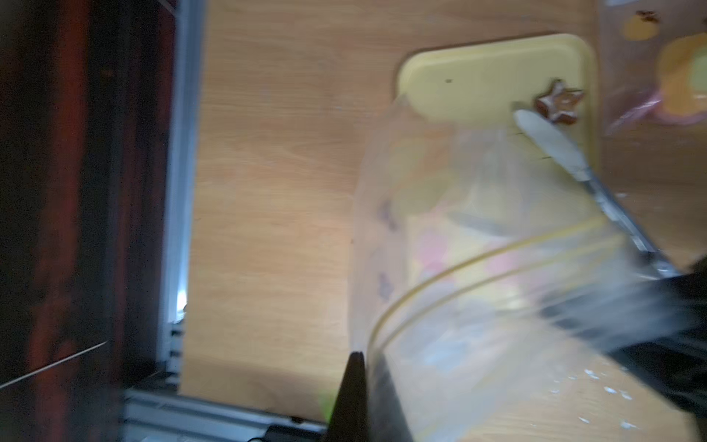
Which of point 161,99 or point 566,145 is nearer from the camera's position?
point 566,145

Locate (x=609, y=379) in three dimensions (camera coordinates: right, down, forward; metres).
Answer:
(0.299, 0.176, 0.297)

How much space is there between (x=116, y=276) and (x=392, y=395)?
0.417 meters

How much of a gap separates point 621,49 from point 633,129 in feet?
0.283

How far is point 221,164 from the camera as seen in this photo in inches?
13.36

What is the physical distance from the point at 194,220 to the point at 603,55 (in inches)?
21.54

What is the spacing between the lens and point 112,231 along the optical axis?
31.4cm

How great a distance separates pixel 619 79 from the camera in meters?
0.285

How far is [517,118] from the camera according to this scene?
0.297 meters

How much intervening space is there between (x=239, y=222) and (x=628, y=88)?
49.8 centimetres

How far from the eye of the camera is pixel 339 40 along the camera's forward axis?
318mm

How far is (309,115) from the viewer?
0.325 m

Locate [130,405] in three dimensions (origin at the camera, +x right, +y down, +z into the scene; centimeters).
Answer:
(-34.1, 24.9, 36.2)

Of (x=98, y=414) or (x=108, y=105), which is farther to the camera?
(x=98, y=414)

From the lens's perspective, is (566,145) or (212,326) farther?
(212,326)

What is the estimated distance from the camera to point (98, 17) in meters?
0.285

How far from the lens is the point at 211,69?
0.338 meters

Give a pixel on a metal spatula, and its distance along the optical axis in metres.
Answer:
(551, 141), 0.295 metres
